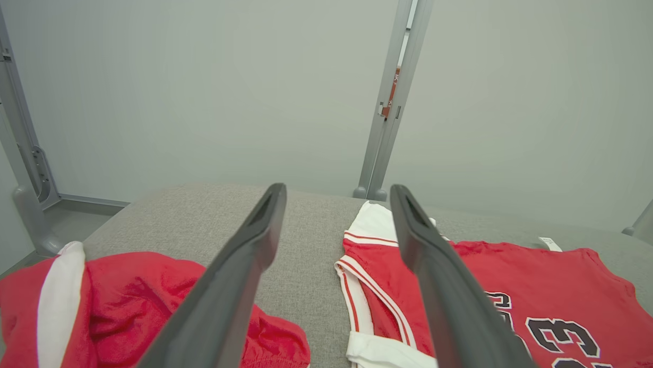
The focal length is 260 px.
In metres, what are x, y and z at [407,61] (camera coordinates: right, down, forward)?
(0.203, -0.308, 0.639)

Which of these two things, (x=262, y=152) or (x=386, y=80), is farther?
(x=262, y=152)

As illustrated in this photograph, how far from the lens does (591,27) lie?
0.58 metres

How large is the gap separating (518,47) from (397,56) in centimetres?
30.0

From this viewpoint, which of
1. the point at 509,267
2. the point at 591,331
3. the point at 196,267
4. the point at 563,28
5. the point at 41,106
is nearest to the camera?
the point at 196,267

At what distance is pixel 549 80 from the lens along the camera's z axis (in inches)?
25.39

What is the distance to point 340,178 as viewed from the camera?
792mm

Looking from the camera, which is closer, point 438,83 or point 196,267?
point 196,267

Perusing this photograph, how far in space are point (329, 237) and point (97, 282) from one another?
0.25 meters

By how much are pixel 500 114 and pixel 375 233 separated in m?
0.57

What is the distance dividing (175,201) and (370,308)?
339 millimetres

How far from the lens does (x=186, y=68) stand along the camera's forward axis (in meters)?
0.65

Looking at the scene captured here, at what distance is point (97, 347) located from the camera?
19.9 cm

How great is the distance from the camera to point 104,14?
1.934 ft

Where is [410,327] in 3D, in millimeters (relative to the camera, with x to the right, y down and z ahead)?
(84, 144, 260)

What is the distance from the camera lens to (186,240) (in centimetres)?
33.5

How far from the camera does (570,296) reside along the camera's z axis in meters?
0.33

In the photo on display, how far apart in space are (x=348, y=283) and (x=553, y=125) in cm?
78.1

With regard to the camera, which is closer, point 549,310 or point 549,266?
point 549,310

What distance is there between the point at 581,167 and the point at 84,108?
146.4 cm

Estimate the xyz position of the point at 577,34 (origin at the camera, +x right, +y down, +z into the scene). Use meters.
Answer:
(0.620, -0.370, 0.594)

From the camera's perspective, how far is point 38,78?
0.66 m

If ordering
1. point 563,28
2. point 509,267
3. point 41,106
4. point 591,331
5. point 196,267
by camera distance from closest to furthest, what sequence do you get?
point 196,267 → point 591,331 → point 509,267 → point 563,28 → point 41,106
